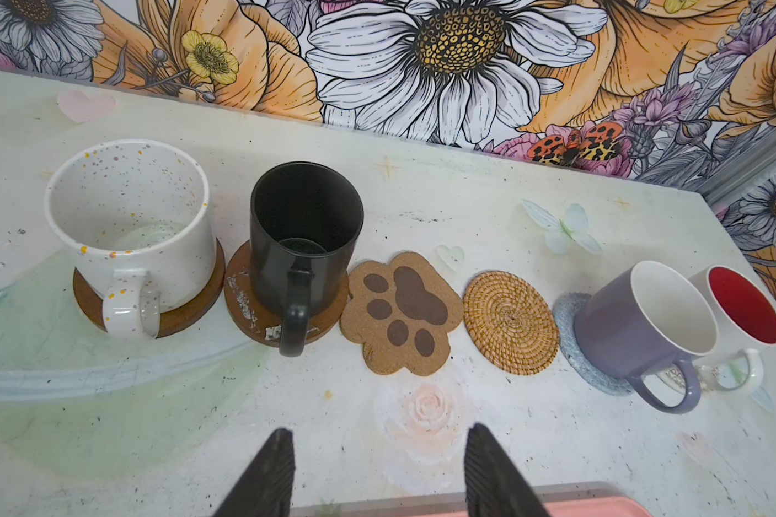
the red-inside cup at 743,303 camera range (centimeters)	40.1
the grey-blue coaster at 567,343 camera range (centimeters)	39.1
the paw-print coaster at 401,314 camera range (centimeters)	35.5
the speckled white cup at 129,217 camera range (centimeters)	29.8
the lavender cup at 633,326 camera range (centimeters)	32.9
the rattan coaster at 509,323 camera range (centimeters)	38.6
